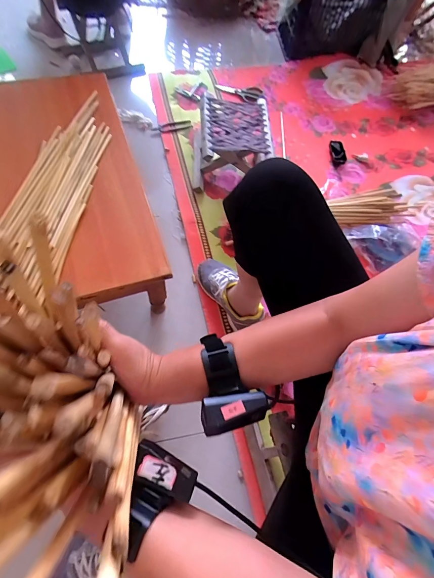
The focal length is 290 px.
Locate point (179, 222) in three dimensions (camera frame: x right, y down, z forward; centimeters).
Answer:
(-11.7, -21.0, 91.7)

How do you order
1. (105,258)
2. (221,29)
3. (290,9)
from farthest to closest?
1. (221,29)
2. (290,9)
3. (105,258)

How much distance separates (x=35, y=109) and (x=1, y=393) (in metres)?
0.813

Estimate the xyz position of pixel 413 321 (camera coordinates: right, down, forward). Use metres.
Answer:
(0.162, 0.027, 0.242)

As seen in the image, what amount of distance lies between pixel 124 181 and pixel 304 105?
890 mm

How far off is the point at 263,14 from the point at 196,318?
1.455 meters

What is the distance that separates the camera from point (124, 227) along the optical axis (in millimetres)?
623

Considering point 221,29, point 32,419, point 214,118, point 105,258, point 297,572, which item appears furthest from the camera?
point 221,29

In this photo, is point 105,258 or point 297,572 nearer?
point 297,572

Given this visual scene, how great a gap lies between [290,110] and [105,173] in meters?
0.849

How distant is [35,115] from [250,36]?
1.218 m

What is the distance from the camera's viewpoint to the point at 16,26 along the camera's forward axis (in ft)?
4.426

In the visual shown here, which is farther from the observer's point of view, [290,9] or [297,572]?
[290,9]

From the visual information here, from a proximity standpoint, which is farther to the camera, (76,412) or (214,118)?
(214,118)

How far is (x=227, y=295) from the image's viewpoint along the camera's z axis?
725 millimetres

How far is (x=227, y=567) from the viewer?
0.253 meters

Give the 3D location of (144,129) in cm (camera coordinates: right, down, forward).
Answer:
(-26.6, -58.8, 107.7)

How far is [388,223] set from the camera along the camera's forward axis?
90.3 cm

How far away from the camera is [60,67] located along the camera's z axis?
118.2 centimetres

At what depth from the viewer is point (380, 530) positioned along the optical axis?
0.659ft

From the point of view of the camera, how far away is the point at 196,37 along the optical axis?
57.98 inches

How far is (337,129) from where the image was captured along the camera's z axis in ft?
3.702

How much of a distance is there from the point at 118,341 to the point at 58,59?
4.772ft
